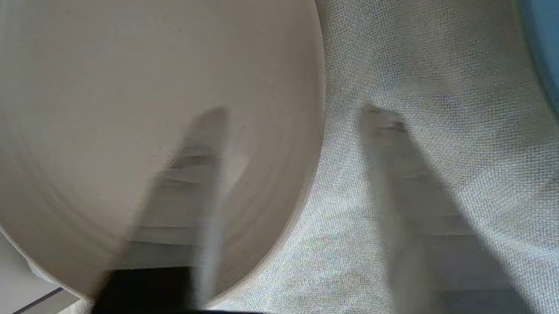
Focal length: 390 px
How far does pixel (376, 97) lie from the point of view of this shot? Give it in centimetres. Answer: Approximately 12.1cm
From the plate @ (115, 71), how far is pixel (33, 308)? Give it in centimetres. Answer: Approximately 20.4cm
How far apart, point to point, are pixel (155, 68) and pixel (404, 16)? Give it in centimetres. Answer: Approximately 9.8cm
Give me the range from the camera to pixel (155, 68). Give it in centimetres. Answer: Approximately 15.9cm
